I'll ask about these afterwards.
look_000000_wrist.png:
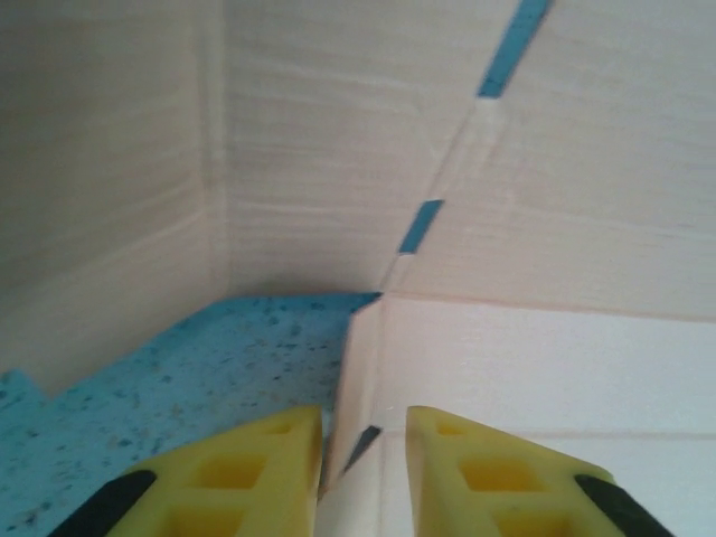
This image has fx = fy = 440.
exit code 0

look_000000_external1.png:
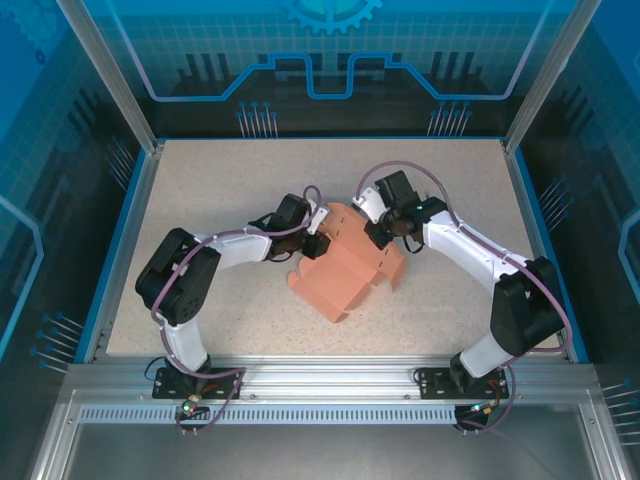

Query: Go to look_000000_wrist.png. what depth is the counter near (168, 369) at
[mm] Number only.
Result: 122
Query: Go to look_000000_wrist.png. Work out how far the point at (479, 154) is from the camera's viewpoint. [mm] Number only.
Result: 87
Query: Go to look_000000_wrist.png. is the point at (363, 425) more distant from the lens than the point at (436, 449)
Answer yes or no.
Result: Yes
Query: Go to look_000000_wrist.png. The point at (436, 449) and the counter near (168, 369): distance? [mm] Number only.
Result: 84
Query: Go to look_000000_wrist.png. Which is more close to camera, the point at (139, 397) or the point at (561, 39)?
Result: point at (561, 39)
